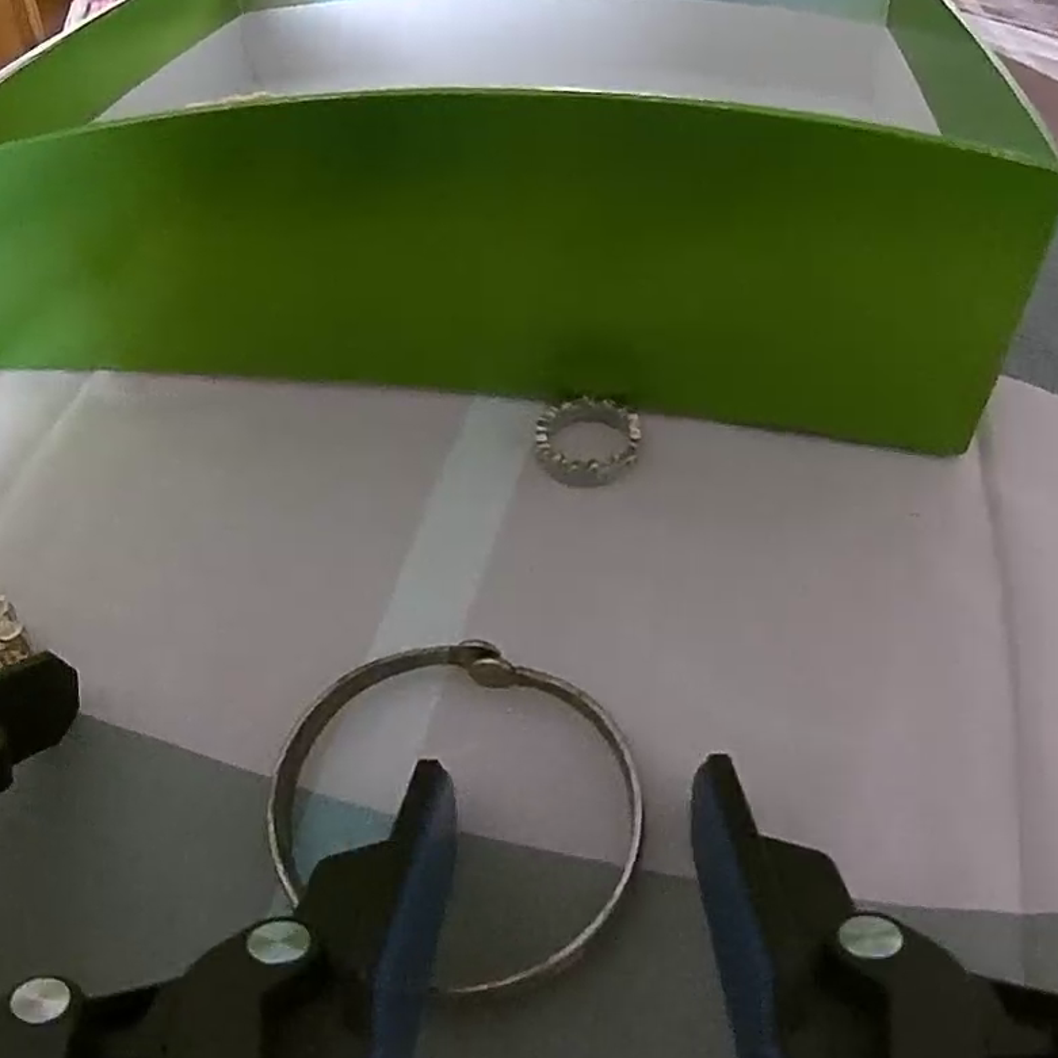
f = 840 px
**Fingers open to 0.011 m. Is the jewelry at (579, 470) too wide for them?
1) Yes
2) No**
1

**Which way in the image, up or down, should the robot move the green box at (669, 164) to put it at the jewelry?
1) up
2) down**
2

